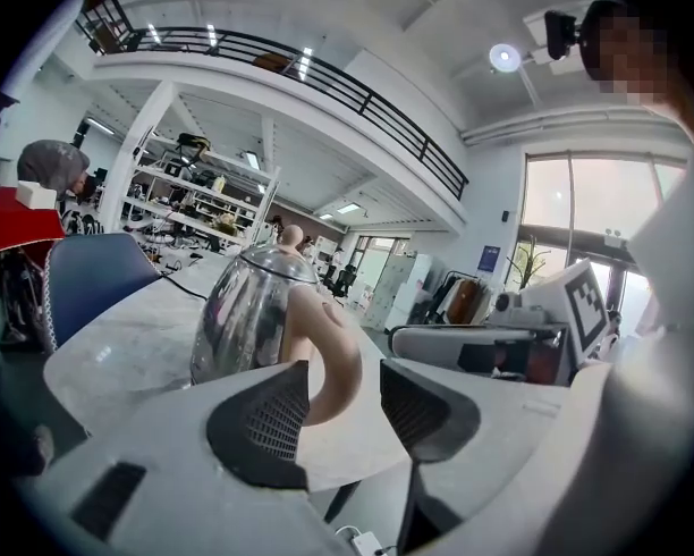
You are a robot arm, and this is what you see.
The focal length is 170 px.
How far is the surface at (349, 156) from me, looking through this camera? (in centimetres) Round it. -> 213
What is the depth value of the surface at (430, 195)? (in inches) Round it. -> 104
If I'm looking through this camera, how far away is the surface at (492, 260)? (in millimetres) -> 2460
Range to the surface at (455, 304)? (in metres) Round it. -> 2.44
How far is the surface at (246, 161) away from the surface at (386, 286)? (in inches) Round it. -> 170
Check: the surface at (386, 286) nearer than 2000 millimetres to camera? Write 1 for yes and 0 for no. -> 0
